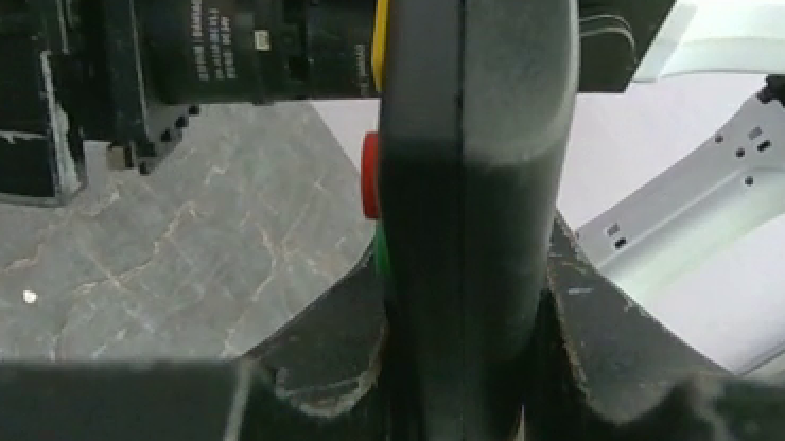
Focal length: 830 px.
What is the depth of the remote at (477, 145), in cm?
5.9
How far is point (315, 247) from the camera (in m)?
0.650
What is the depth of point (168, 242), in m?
0.488
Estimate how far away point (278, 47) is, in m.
0.302
